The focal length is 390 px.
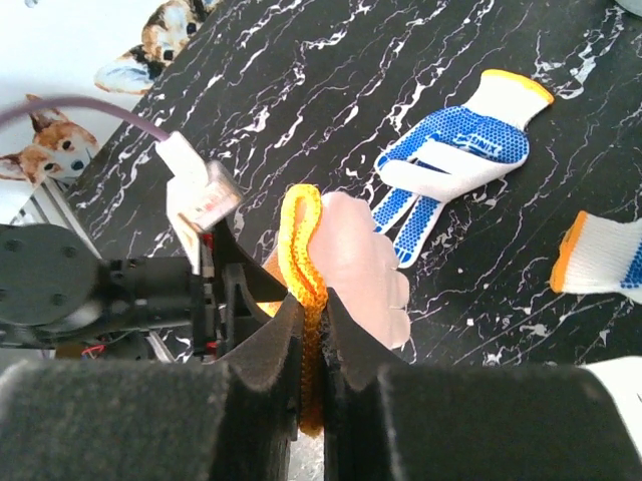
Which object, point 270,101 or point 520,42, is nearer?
point 520,42

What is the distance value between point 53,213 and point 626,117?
776 millimetres

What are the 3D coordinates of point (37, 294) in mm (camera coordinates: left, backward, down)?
(154, -211, 27)

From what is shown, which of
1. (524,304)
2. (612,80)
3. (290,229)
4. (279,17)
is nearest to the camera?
(290,229)

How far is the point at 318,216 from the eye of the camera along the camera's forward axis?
128 mm

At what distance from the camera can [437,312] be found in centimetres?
37.1

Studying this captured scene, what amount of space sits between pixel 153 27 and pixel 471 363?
0.694m

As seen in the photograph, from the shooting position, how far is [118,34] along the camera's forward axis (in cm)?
62.1

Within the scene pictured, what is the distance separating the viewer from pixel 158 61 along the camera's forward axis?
690 mm

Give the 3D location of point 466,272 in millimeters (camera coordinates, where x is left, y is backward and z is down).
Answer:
(-137, -371, 26)

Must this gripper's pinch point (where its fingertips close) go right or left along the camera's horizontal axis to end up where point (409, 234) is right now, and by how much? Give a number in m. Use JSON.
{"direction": "right", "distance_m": 0.091}

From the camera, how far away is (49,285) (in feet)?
0.703

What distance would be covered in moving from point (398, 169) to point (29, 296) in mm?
326

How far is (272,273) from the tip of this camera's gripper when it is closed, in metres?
0.298

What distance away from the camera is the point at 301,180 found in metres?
0.472

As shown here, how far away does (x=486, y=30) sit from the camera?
1.433ft

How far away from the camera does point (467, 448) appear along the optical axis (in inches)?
1.14

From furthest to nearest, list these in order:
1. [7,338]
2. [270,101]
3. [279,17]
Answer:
[279,17] > [270,101] > [7,338]

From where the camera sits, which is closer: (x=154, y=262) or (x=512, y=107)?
(x=154, y=262)

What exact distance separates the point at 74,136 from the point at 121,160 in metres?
0.134

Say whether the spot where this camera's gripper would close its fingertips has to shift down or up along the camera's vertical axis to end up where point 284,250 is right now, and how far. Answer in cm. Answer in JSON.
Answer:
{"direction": "up", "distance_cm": 1.8}

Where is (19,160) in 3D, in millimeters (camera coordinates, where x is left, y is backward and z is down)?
(491, -631, -136)

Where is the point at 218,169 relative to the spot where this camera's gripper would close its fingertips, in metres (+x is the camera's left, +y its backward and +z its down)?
(0.069, -0.123, -0.071)

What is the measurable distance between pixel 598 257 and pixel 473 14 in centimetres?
30.8

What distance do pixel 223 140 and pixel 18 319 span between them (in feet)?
1.257

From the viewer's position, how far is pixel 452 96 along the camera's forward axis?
42.9 cm

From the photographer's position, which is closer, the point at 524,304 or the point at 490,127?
the point at 524,304
